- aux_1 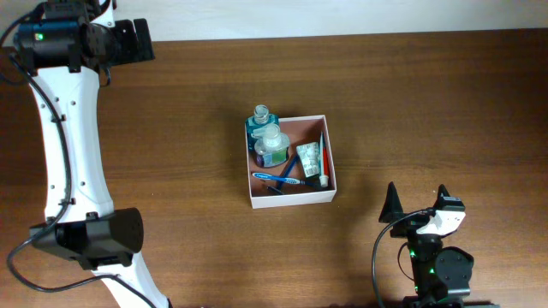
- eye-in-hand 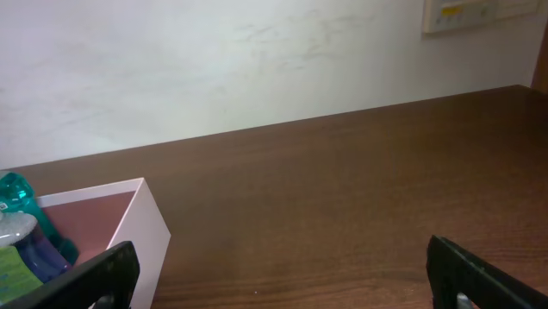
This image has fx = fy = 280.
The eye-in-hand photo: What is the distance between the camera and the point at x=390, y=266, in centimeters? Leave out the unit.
27.7

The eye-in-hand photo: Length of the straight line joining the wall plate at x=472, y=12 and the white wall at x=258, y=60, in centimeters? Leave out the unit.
42.3

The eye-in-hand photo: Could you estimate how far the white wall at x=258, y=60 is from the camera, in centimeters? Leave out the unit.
56.0

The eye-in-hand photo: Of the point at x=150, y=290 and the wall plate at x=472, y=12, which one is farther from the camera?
wall plate at x=472, y=12

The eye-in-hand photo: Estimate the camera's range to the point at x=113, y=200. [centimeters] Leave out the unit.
32.3

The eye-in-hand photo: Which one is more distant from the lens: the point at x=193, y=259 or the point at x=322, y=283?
point at x=193, y=259

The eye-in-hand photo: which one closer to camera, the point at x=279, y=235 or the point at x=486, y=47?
point at x=279, y=235

